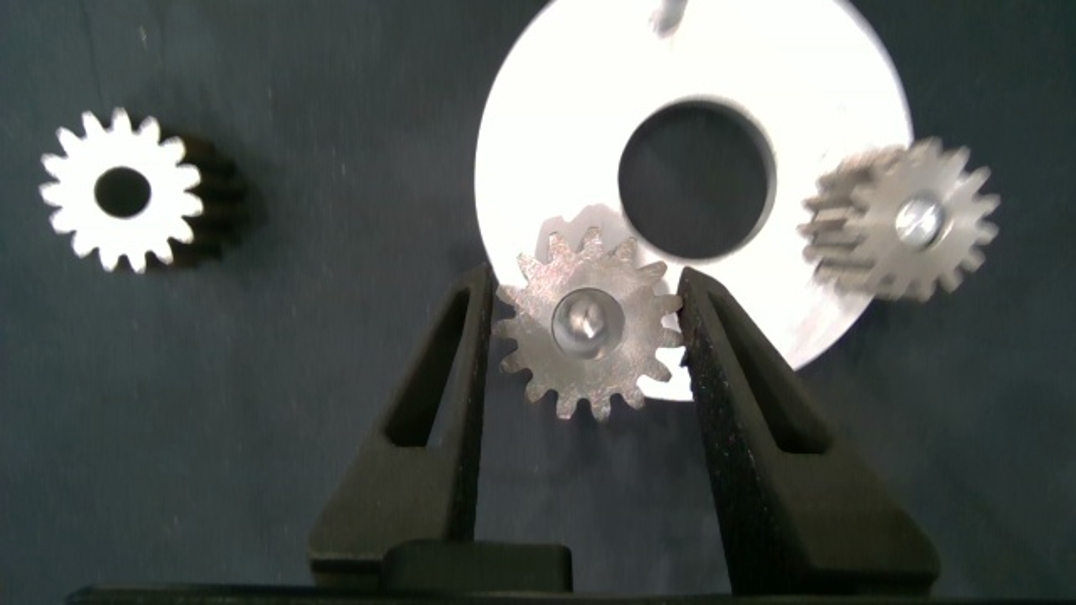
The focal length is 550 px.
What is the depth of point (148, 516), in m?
0.179
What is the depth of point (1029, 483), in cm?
19.5
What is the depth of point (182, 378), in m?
0.175
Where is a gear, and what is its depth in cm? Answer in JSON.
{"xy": [589, 333], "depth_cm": 11.5}
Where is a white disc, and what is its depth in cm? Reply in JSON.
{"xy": [782, 59], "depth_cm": 16.7}
